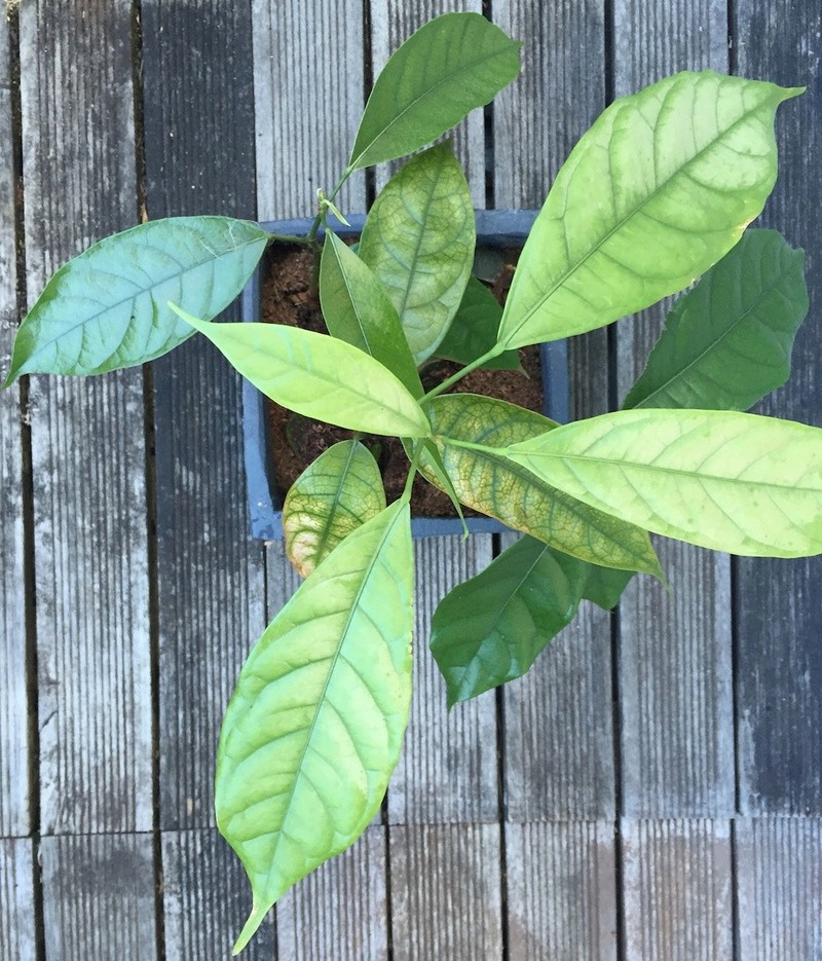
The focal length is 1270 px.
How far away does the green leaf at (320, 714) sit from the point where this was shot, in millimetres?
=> about 643 millimetres
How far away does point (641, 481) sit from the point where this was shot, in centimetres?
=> about 60.6 centimetres
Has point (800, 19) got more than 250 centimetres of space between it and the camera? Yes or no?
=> no
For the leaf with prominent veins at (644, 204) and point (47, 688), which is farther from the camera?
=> point (47, 688)
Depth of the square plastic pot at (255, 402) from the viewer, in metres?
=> about 0.864 metres
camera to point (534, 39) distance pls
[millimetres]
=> about 1029 millimetres
